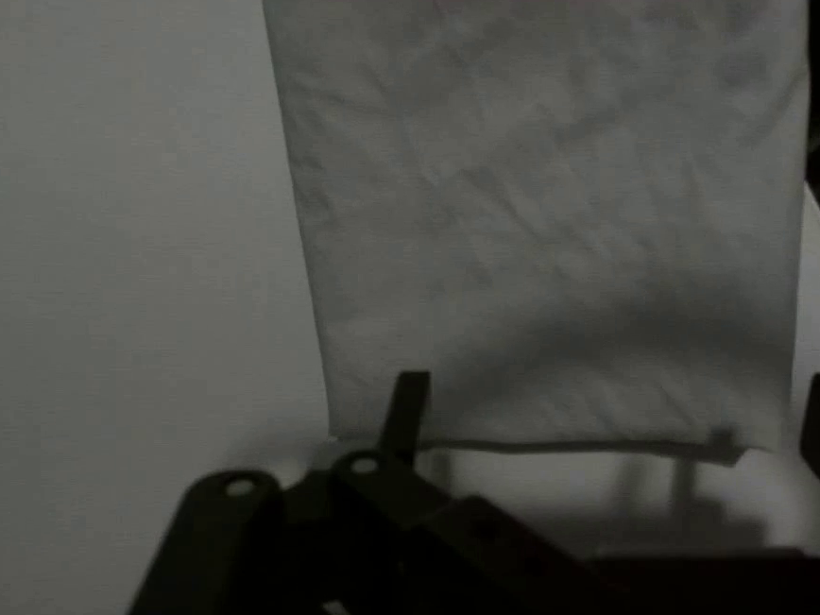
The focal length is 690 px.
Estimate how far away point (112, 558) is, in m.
0.382
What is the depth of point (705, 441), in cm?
25.1
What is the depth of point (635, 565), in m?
0.094
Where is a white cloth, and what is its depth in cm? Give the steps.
Position in the image: (555, 203)
Endpoints: (298, 217), (799, 217)
Size in pixels = 799 - 298 = 501 px
Physical size: about 17.6 cm
Distance from the camera = focal length * physical size / size in pixels = 690 * 17.6 / 501 = 24.2 cm
